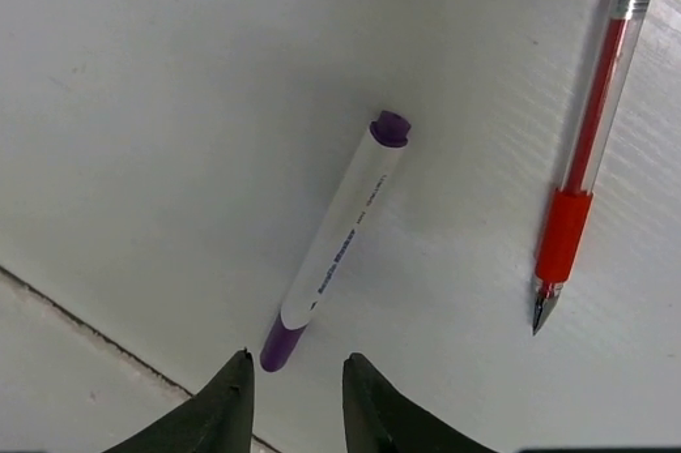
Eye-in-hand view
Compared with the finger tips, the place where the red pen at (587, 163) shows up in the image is higher.
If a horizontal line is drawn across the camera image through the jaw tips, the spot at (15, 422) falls below it.
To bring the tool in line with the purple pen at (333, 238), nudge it right.
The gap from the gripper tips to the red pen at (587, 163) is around 10 centimeters.
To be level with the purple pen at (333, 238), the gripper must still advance 6 centimeters.
